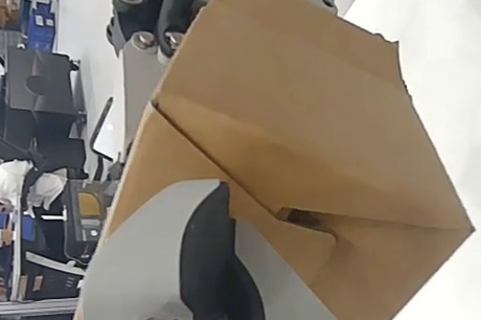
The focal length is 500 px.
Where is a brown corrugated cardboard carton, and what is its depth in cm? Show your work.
Location: (282, 100)
Opposite edges: (156, 92), (468, 234)
Span in the image = √((468 - 156)² + (234 - 92)²) = 343 px
Physical span ≈ 9.1 cm
Distance from the camera = focal length · physical span / span in the image = 500 · 9.1 / 343 = 13.3 cm
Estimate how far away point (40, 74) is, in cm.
432.0
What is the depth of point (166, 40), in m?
0.17
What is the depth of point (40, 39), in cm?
547.3
